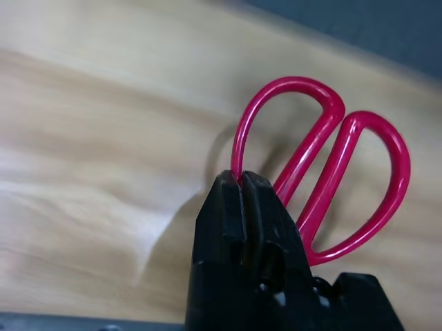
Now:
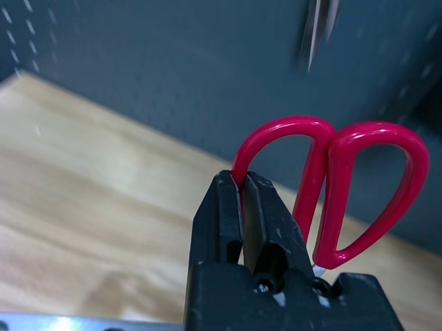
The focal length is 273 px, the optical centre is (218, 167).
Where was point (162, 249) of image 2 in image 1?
[91, 157]
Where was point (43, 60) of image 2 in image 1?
out of view
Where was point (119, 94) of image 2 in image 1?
out of view
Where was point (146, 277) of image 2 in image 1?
[61, 206]
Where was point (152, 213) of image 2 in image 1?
[71, 100]
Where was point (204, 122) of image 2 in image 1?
out of view
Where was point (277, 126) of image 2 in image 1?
moved
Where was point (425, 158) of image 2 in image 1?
on the gripper
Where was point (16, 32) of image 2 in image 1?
out of view
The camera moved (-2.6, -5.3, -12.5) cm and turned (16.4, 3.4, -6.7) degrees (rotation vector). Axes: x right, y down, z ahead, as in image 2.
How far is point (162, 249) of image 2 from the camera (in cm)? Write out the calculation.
Same point in image 1: (91, 157)
Lens distortion: small
Corrected for the turn = (91, 157) rotated by (-16.4, -3.4, 6.7) degrees = (65, 220)
Parallax in x = 65 - 162 = -97 px
Pixels from centre = 65 - 218 = -153 px
Depth = (focal length × move right - pixels from centre × move ahead) / parallax = (273 × (-2.6) - (-153) × (-12.5)) / (-97) = (-709.8 - 1912.5) / (-97) = -2622.3 / (-97) = 27.0 cm
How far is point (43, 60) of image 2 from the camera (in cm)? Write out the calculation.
Same point in image 1: out of view, so can't triangulate
Estimated depth ≈ 30.2 cm
